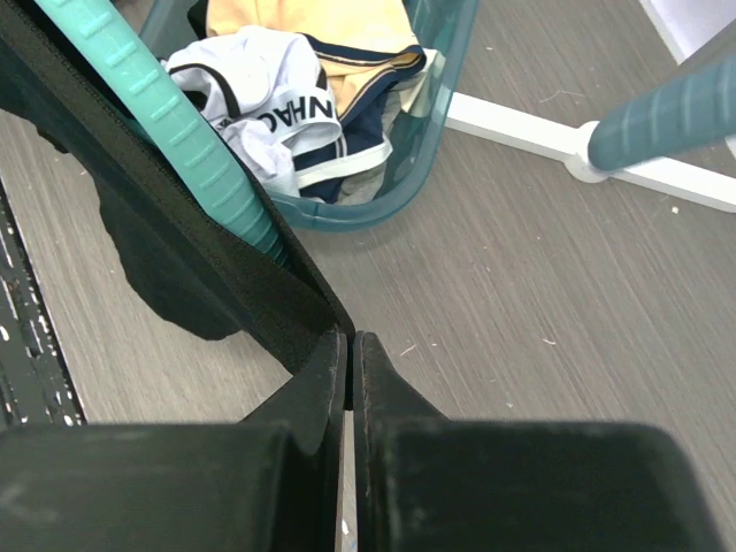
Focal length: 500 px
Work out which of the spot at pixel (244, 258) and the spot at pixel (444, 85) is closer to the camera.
the spot at pixel (244, 258)
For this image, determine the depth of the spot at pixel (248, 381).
about 418 mm
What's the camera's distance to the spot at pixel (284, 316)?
about 135 mm
